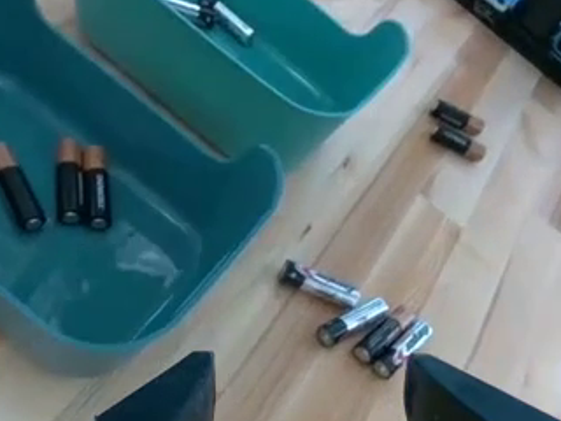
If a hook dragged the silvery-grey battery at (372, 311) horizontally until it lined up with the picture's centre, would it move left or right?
left

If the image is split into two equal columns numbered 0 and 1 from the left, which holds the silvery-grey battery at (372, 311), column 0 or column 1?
column 1

